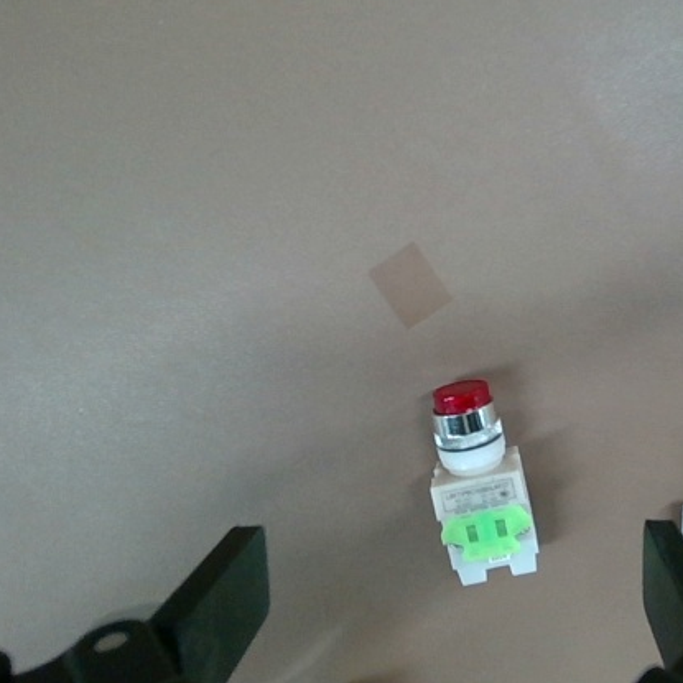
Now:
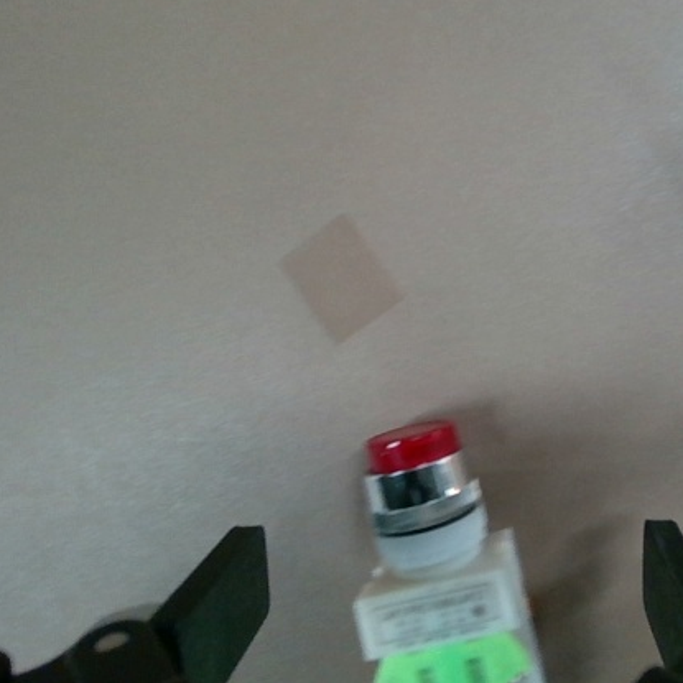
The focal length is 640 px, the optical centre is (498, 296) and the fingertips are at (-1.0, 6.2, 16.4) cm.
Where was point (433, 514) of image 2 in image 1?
[475, 440]
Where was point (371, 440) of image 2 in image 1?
[434, 392]
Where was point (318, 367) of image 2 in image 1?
[395, 342]
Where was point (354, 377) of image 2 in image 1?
[418, 351]
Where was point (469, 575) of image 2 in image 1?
[497, 474]
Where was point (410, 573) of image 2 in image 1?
[462, 472]
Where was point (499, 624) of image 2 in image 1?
[515, 500]
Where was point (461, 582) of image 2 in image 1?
[493, 478]
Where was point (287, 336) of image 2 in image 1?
[373, 322]
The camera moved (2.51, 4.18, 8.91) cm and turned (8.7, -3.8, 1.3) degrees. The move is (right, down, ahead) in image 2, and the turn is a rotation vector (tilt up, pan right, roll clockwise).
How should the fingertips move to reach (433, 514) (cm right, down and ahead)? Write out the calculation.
In image 1: (475, 440)
Lens distortion: small
Without the rotation = (475, 440) rotated by (-8.7, 3.8, -1.3) degrees = (522, 547)
Shift in x = 522 - 433 = 89 px
Pixels from centre = 522 - 498 = 24 px
Depth = (focal length * move right - pixels from centre * move ahead) / shift = (640 * 2.51 - 24 * 8.91) / 89 = (1606.4 - 213.84) / 89 = 1392.56 / 89 = 15.6 cm
Right of the camera = (x - centre x) * depth / focal length = (433 - 498) * 15.6 / 640 = -1.6 cm
Down from the camera = (y - centre y) * depth / focal length = (514 - 296) * 15.6 / 640 = 5.3 cm
From the fingertips = (right, down, depth) - fingertips = (-1.6, 5.3, 15.6) - (-1.0, 6.2, 16.4) = (-0.6, -0.9, -0.8) cm
Between the fingers? yes
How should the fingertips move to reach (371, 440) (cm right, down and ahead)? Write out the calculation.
In image 1: (434, 392)
Lens distortion: small
Without the rotation = (434, 392) rotated by (-8.7, 3.8, -1.3) degrees = (479, 495)
Shift in x = 479 - 371 = 108 px
Pixels from centre = 479 - 498 = -19 px
Depth = (focal length * move right - pixels from centre * move ahead) / shift = (640 * 2.51 - (-19) * 8.91) / 108 = (1606.4 - (-169.29)) / 108 = 1775.69 / 108 = 16.4 cm
Right of the camera = (x - centre x) * depth / focal length = (371 - 498) * 16.4 / 640 = -3.3 cm
Down from the camera = (y - centre y) * depth / focal length = (440 - 296) * 16.4 / 640 = 3.7 cm
From the fingertips = (right, down, depth) - fingertips = (-3.3, 3.7, 16.4) - (-1.0, 6.2, 16.4) = (-2.3, -2.5, 0.0) cm
Between the fingers? no
